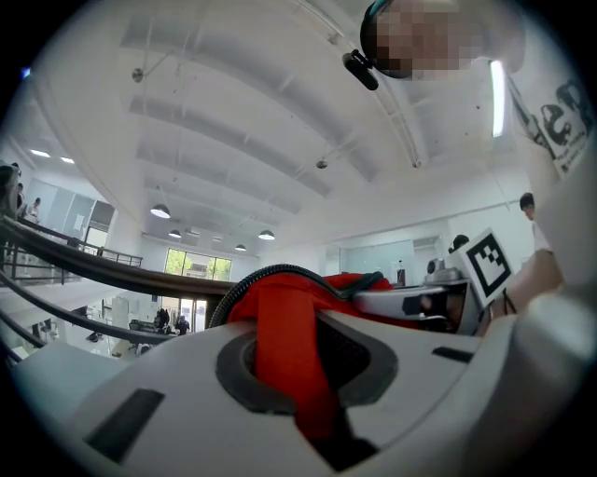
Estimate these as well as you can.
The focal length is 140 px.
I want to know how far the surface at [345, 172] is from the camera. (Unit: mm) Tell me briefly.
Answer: The surface at [345, 172] is at a depth of 3217mm.
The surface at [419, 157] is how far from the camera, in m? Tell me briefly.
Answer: From the viewpoint of this photo, the surface at [419, 157] is 2.043m away.
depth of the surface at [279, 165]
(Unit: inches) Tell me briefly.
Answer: From the lens, the surface at [279, 165] is about 123.8in away.
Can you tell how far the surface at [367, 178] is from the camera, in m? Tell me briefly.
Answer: The distance between the lens and the surface at [367, 178] is 3.062m.
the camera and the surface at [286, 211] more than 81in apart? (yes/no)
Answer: Yes
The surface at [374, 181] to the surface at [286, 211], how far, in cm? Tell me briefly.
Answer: Measured point to point, the surface at [374, 181] and the surface at [286, 211] are 298.5cm apart.
